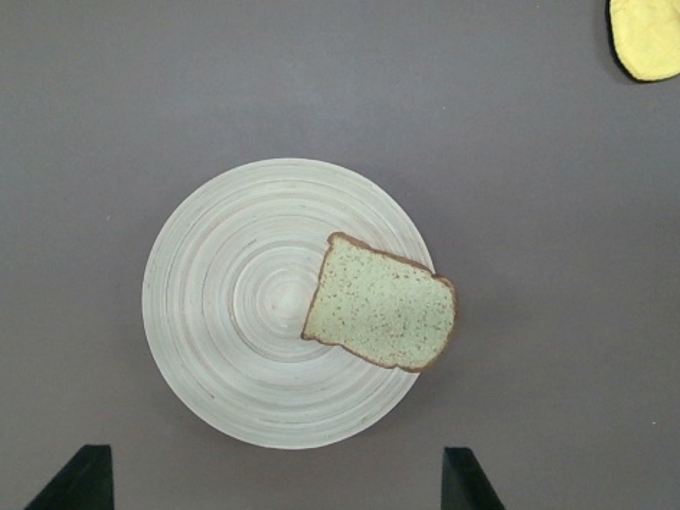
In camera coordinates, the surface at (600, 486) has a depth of 63.0 cm.
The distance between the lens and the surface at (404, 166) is 59.0 cm.
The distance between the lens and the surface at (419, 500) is 62.8 cm.
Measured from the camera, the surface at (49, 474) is 61.4 cm away.
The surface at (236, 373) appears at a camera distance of 59.3 cm.
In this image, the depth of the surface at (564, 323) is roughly 60.9 cm.
